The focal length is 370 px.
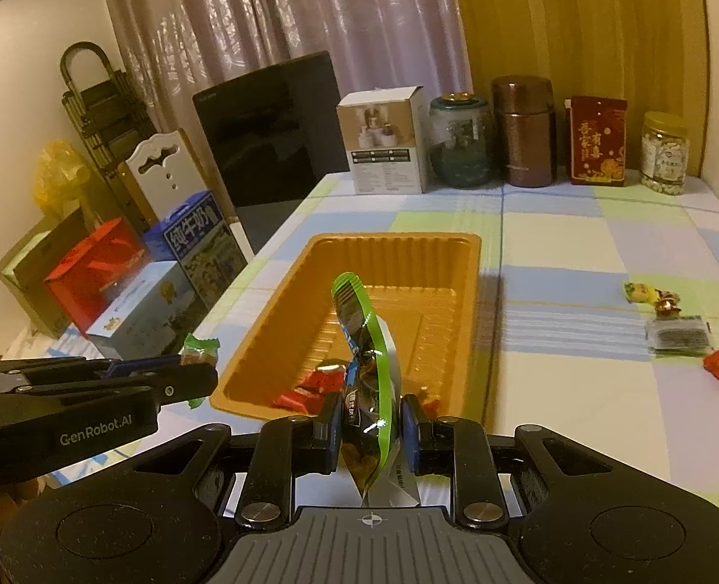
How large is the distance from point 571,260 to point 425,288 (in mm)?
200

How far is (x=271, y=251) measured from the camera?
62.5cm

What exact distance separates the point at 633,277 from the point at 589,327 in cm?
12.1

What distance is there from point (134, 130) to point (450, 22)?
1805 mm

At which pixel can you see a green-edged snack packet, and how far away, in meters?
[367, 357], 0.139 meters

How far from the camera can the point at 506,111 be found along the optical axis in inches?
22.30

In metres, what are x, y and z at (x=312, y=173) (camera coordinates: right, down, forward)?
(-0.123, -0.307, 0.942)

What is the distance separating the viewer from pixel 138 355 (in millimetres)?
749

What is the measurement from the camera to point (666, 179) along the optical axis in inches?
19.49

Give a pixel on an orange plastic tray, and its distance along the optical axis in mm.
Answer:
(271, 336), 380 mm

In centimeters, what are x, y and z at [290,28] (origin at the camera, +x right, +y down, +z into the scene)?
(-30.7, -115.5, 134.8)

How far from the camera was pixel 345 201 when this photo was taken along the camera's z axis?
0.71 m

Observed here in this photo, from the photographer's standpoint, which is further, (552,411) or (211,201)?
(211,201)

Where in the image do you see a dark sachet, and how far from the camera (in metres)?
(679,334), 0.281 metres

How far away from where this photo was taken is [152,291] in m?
0.80

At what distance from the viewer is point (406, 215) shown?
0.62 metres

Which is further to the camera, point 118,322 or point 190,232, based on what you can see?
point 190,232

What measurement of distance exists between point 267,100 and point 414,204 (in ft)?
1.62

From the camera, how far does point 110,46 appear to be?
1.56 m
